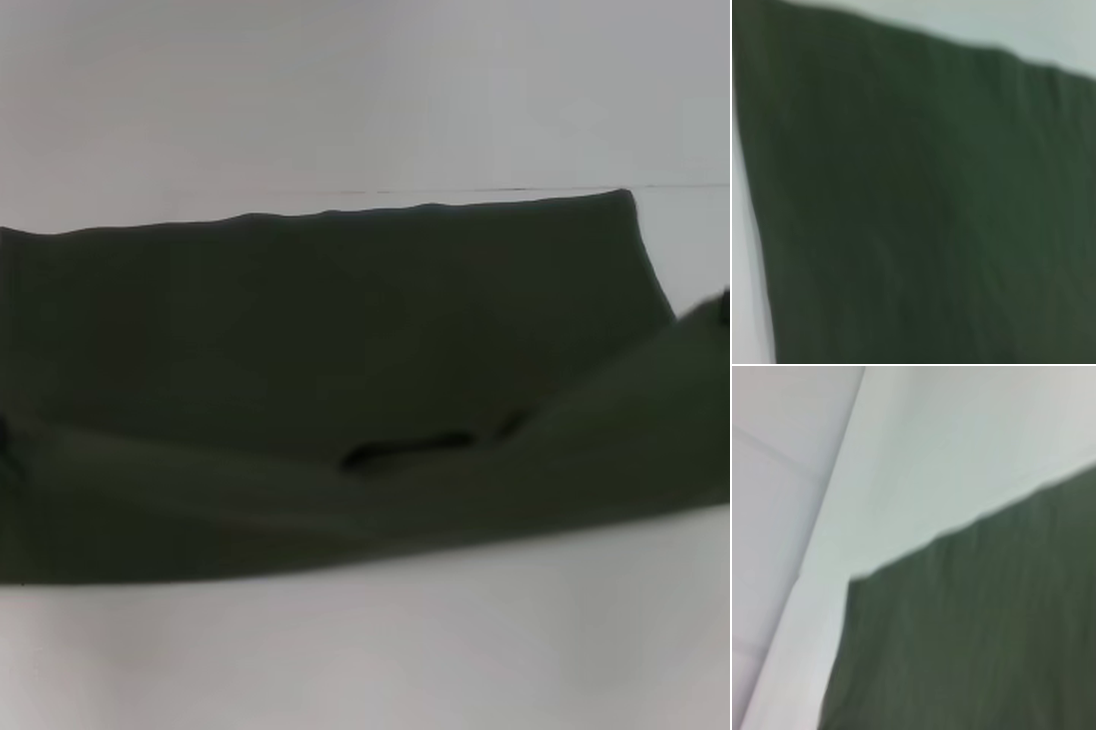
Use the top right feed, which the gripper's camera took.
In camera coordinates, the surface at (1081, 359) has a depth of 32.4cm.
Of the surface at (1091, 121) and the shirt at (966, 223), the one farther from the camera is the surface at (1091, 121).
Measured from the camera, the surface at (968, 209) is 31.9cm away.
Seen from the camera, the surface at (1088, 240) lies at a depth of 37.6cm.
A straight line from the shirt at (966, 223) to the surface at (889, 138) would be 6.6cm long.
